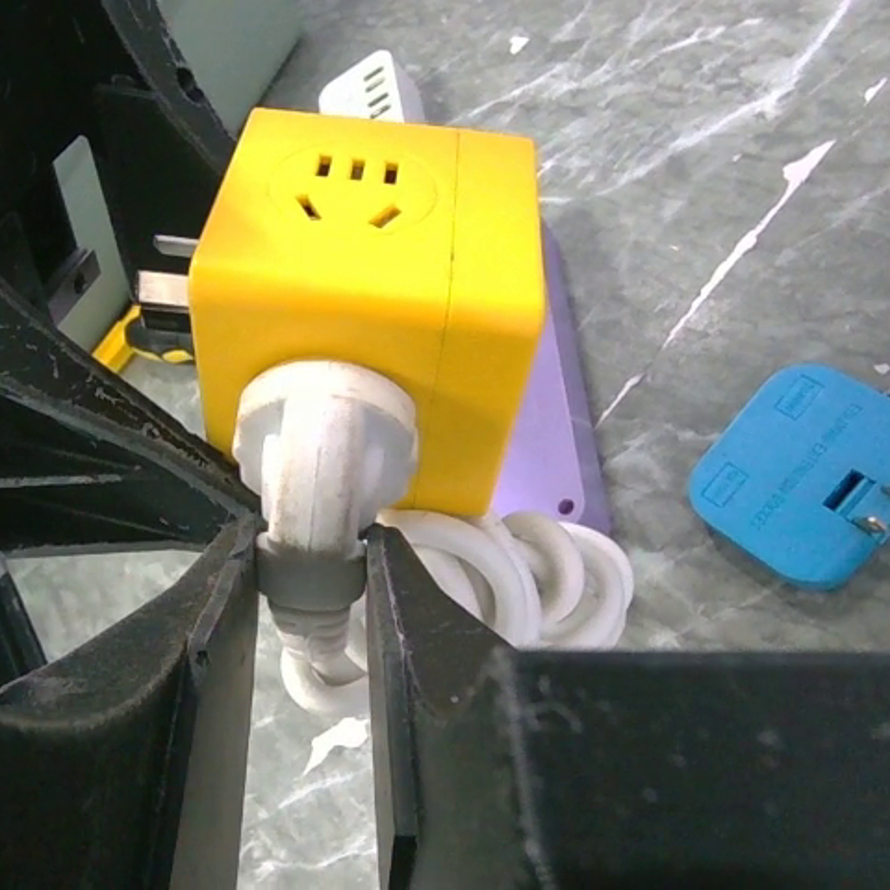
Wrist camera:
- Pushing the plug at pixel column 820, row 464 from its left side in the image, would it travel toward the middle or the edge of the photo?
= the edge
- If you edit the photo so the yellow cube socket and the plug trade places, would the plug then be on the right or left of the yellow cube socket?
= left
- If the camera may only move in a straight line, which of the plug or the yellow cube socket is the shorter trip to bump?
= the yellow cube socket
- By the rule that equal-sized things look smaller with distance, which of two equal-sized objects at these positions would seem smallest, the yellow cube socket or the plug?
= the plug
